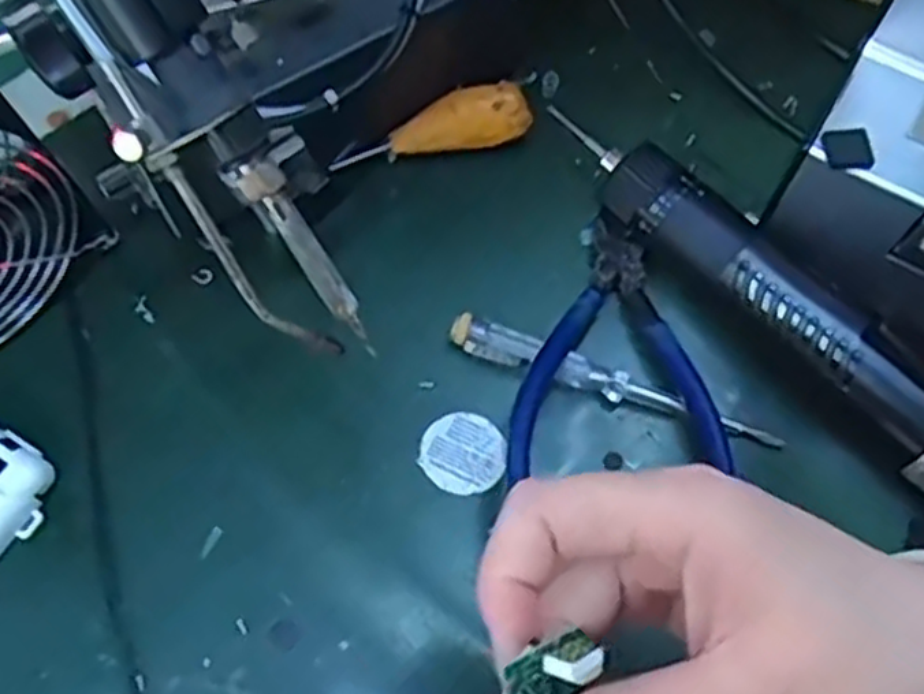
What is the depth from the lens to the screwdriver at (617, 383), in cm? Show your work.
Edges: (452, 326), (785, 446)
True size across the view ≈ 14.5 cm
Size in pixels = √((785 − 452)² + (446 − 326)²) = 354 px
Focal length ≈ 910 px
Distance = focal length × true size ÷ size in pixels = 910 × 14.5 ÷ 354 = 37.3 cm
